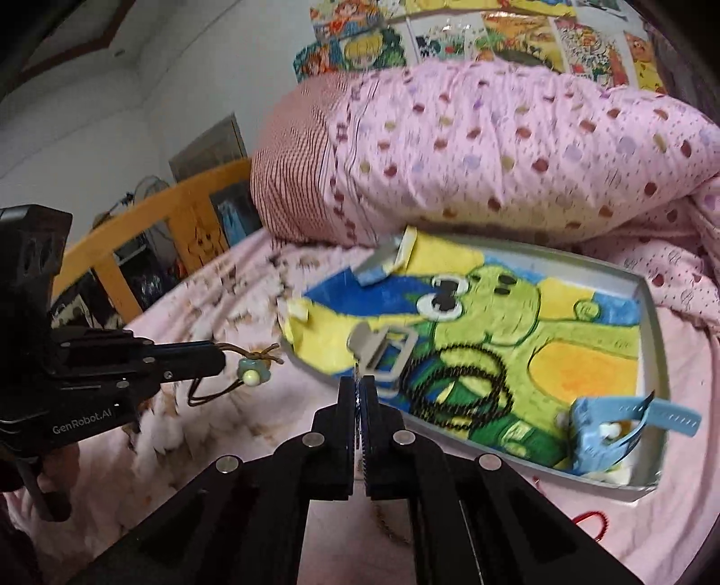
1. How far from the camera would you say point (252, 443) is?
8.1 inches
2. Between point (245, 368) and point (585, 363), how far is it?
10.9 inches
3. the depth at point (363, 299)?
13.2 inches
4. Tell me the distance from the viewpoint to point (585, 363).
7.0 inches
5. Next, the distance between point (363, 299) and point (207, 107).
67.8 inches
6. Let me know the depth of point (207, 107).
44.9 inches
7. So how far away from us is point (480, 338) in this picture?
9.6 inches
